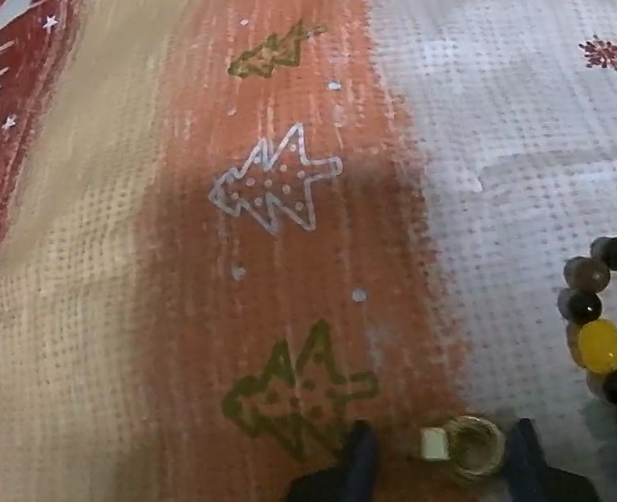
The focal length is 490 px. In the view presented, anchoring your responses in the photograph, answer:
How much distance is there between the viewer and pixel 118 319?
153 millimetres

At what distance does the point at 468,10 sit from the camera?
0.186 meters

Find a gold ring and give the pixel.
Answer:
(471, 446)

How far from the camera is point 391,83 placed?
0.171 metres

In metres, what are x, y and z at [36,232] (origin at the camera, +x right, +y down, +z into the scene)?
(-0.117, -0.011, 0.187)

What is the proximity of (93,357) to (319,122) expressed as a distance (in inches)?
4.28

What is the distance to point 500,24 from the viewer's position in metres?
0.178

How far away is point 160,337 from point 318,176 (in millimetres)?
70

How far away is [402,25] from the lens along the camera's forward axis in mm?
187

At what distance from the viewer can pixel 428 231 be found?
0.458ft

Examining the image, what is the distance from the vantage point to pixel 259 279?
146 mm

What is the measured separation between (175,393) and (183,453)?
0.057ft

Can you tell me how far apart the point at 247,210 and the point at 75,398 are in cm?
8.4

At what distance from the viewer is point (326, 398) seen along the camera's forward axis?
0.406 feet

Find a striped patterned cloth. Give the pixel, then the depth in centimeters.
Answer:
(513, 68), 16.5 centimeters

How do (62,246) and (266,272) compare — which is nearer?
(266,272)

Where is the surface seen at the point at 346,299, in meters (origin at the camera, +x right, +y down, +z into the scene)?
(0.010, 0.013, 0.136)

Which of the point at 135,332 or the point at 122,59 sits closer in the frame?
the point at 135,332

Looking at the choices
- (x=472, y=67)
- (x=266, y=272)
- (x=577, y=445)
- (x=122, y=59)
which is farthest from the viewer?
(x=122, y=59)
